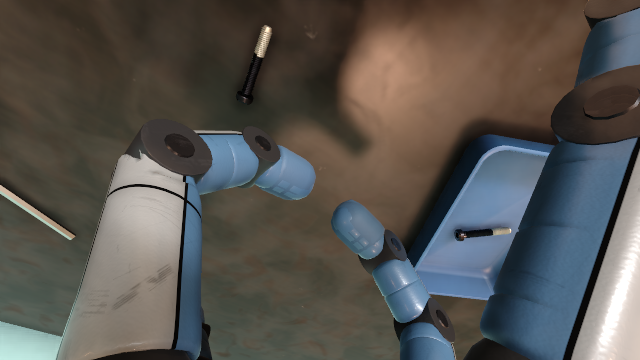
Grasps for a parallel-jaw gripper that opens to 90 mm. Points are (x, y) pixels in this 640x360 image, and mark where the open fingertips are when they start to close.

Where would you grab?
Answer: [[213, 48], [293, 89]]

